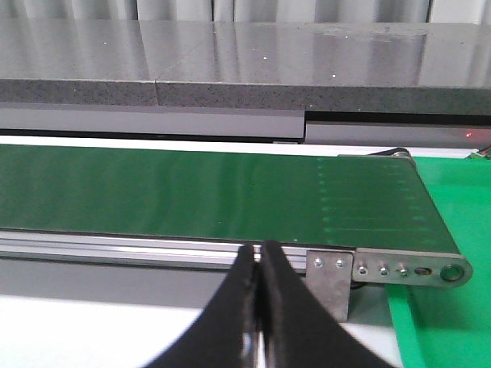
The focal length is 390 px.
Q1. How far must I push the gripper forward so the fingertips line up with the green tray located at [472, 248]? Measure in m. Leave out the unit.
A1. 0.23

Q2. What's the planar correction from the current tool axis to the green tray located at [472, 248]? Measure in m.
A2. right by 0.21, then down by 0.14

